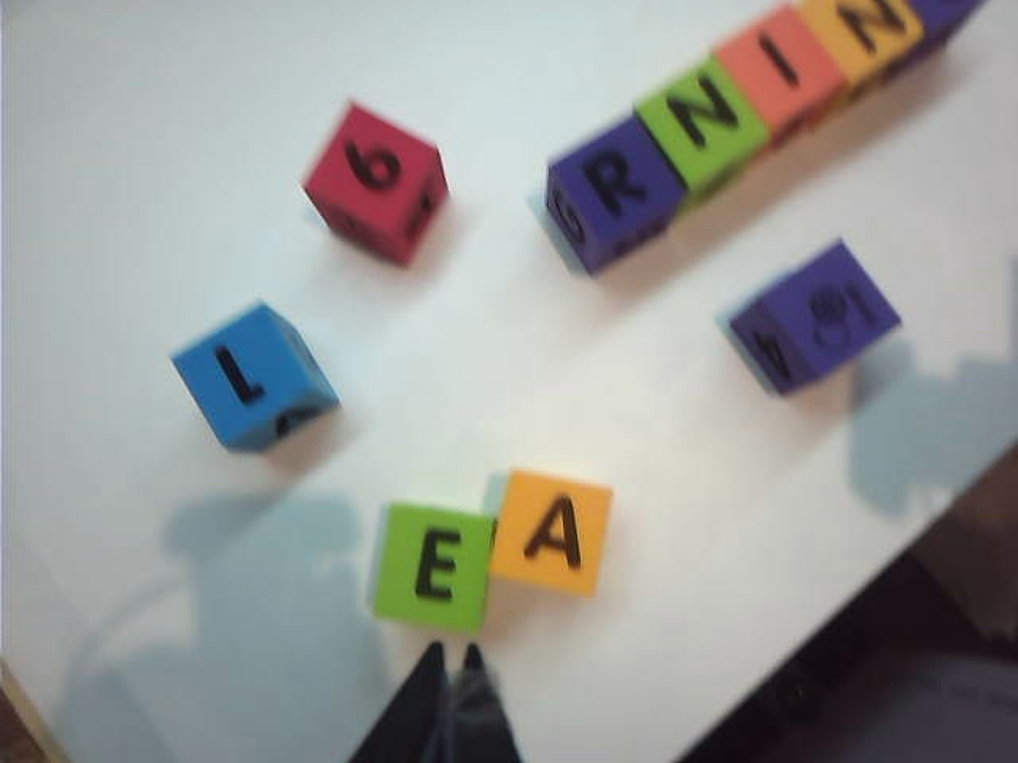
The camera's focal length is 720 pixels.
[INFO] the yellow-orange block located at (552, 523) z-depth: 335 mm
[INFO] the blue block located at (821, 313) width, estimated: 67 mm
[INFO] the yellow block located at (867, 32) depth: 366 mm
